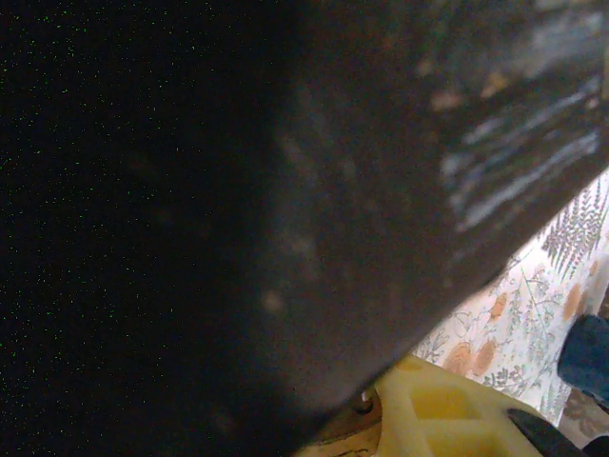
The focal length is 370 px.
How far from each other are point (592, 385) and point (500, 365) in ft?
0.554

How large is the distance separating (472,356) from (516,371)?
0.101m

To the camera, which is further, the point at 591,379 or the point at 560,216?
the point at 591,379

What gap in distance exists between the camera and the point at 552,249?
0.960 feet

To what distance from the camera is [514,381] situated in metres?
0.315

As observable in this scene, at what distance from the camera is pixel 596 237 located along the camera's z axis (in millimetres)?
365

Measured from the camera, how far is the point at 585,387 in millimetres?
377

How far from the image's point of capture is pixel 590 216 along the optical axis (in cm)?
33.6

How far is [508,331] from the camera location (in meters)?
0.276

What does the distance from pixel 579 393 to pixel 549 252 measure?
1.111 feet

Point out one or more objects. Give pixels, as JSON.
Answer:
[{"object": "padlock", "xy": [354, 430]}]

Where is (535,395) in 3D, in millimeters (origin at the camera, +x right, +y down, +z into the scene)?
(228, 167, 368)

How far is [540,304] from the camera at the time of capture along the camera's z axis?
0.309 metres

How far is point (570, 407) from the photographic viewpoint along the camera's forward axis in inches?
19.68

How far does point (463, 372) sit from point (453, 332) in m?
0.045

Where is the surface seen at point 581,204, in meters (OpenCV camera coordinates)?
(0.233, -0.021, 0.312)
